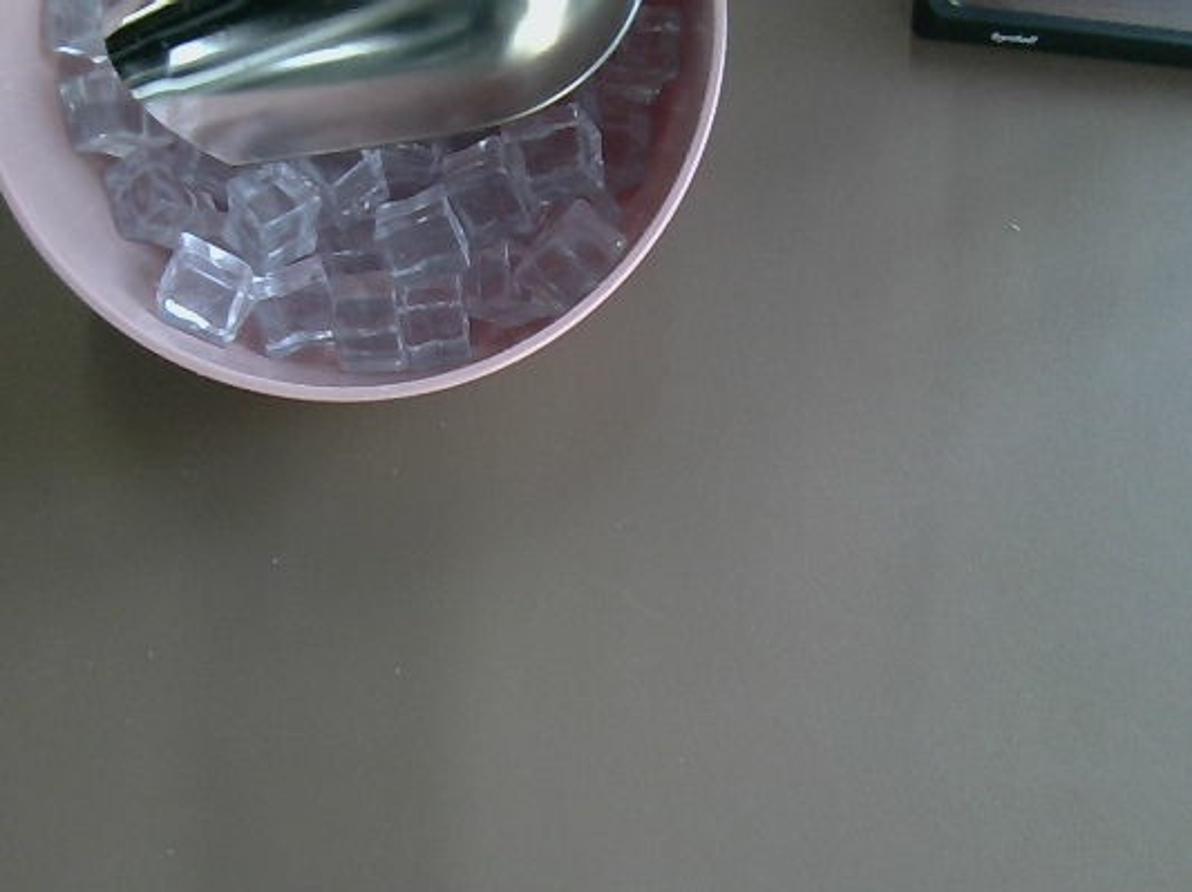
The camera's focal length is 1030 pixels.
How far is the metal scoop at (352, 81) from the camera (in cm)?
29.4
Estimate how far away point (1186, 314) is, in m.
0.368
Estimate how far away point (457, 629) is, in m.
0.366
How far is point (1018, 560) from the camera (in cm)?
36.7
